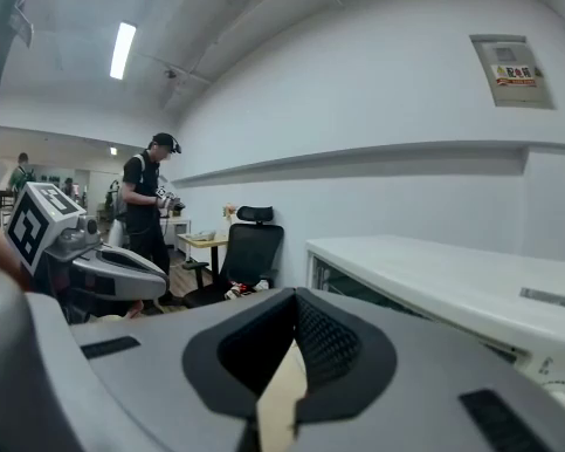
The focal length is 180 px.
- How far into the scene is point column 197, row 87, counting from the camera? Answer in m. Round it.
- About 2.45 m.
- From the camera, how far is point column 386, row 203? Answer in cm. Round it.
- About 104 cm.
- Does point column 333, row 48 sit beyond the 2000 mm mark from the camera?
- No.
